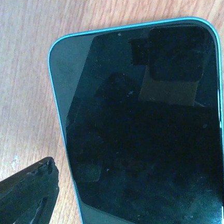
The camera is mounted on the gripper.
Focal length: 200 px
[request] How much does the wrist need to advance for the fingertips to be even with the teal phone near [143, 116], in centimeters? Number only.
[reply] 0.7
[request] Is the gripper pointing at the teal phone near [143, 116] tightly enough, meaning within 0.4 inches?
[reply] No
